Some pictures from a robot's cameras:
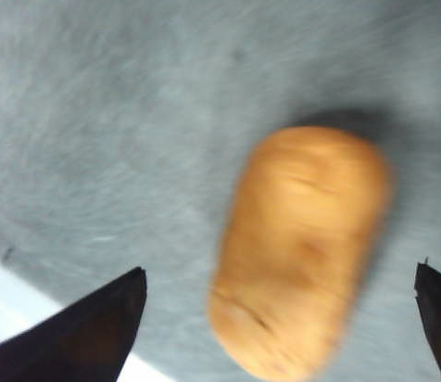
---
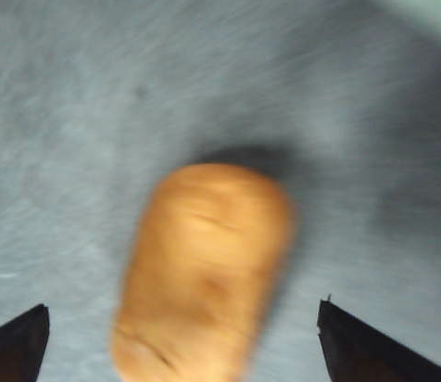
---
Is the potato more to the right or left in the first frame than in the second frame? Right
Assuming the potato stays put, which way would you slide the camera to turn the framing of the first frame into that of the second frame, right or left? Right
